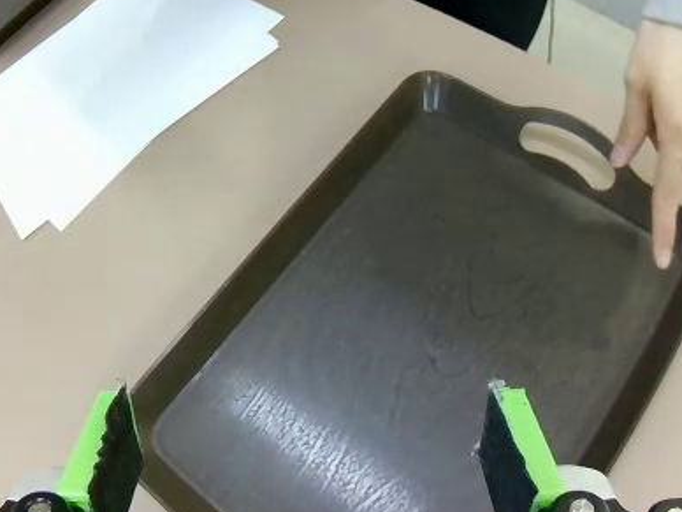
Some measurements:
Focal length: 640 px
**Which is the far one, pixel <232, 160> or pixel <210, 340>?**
Pixel <232, 160> is more distant.

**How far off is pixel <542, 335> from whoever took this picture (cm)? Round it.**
The camera is 43 cm from pixel <542, 335>.

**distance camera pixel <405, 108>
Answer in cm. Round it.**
Around 51 cm.

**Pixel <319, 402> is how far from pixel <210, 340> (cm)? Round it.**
The distance is about 9 cm.

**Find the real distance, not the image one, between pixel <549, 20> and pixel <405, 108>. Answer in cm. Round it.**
My estimate is 147 cm.

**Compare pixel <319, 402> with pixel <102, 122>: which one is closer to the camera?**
Pixel <319, 402> is closest.

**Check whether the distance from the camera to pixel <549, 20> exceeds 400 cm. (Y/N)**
N

